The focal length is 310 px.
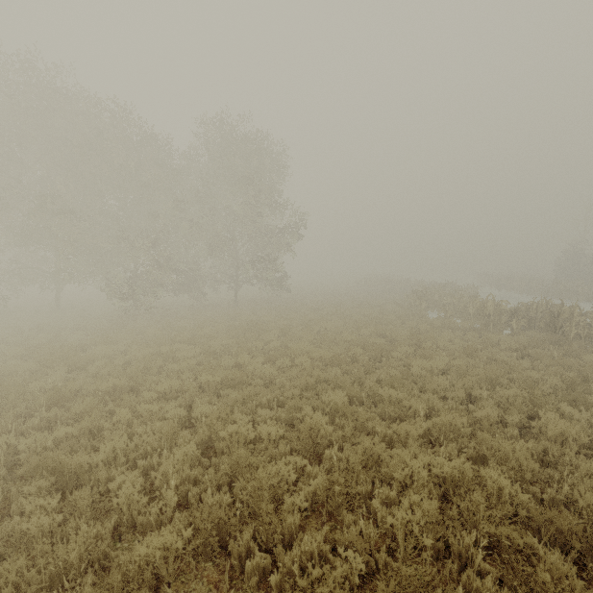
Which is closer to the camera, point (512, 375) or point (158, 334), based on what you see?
point (512, 375)

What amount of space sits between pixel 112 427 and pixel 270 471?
4229 mm

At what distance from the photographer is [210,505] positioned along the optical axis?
4235mm

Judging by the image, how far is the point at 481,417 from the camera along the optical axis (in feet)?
22.4

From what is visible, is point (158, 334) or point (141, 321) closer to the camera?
point (158, 334)

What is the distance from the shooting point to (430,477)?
483cm

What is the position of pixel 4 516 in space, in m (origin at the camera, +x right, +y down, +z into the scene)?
(-4.54, 3.42, 4.82)

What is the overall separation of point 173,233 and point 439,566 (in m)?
25.1

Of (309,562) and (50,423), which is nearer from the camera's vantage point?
(309,562)

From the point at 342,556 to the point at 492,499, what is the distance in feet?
7.19

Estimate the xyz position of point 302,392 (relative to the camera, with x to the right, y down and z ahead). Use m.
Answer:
(0.16, 2.65, 8.49)

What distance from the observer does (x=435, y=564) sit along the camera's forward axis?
3688mm

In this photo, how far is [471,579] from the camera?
3.47m

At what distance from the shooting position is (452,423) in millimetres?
6297

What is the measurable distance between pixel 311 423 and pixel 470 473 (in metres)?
2.94

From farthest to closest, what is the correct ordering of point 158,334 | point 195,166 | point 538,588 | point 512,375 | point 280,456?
point 195,166, point 158,334, point 512,375, point 280,456, point 538,588

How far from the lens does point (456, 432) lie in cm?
627

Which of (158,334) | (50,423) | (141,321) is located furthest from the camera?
(141,321)

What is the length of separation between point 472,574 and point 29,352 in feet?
51.2

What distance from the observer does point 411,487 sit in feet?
15.9

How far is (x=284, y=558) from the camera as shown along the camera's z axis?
3.76 metres

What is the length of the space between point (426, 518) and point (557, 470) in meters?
3.07

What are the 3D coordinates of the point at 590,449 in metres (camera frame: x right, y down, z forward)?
(5.87, 3.05, 6.16)
